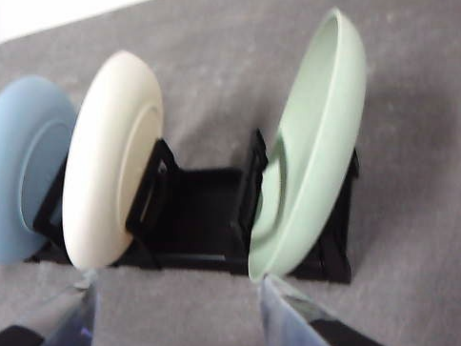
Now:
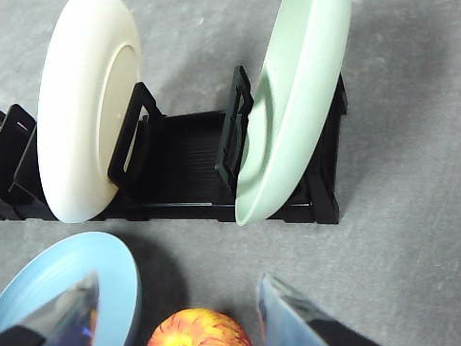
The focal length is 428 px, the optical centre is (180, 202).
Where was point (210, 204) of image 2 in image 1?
[223, 258]
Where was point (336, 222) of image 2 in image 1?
[348, 282]
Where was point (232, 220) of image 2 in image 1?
[245, 275]
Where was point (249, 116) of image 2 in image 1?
[263, 175]
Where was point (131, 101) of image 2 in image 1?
[152, 156]
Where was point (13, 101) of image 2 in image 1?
hidden
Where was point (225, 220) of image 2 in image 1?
[237, 274]
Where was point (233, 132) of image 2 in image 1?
[248, 190]
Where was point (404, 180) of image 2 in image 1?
[415, 245]
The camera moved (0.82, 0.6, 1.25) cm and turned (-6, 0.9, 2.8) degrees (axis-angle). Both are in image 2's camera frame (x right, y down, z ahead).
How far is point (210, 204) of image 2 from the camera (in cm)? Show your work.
In image 1: (223, 258)
Lens distortion: small
Without the rotation = (223, 258) rotated by (6, -0.9, -2.8) degrees = (217, 211)
Shift in x = 217 − 210 = 7 px, too small to triangulate
Depth ≈ 37.1 cm
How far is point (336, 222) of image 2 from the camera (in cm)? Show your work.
In image 1: (348, 282)
Lens distortion: small
Without the rotation = (348, 282) rotated by (6, -0.9, -2.8) degrees = (341, 228)
Shift in y = 228 − 222 = 6 px, too small to triangulate
Depth ≈ 33.4 cm
